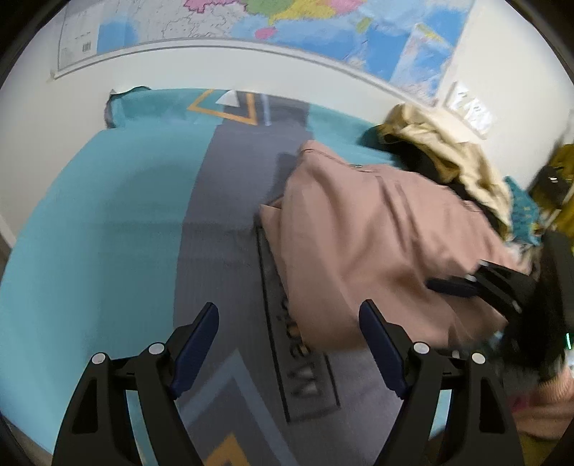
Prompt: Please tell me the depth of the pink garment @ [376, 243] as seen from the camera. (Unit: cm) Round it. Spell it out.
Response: sixteen centimetres

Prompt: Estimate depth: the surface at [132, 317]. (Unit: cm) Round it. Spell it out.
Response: twelve centimetres

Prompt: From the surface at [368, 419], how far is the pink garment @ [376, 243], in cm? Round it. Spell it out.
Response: fourteen centimetres

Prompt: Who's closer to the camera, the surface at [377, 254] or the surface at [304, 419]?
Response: the surface at [304, 419]

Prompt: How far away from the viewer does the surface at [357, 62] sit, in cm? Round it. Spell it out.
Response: thirty-two centimetres

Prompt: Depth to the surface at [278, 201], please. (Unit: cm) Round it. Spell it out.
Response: twenty-one centimetres

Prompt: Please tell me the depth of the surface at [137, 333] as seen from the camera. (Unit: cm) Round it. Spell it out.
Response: eleven centimetres

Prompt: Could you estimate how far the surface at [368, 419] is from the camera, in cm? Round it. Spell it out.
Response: twelve centimetres

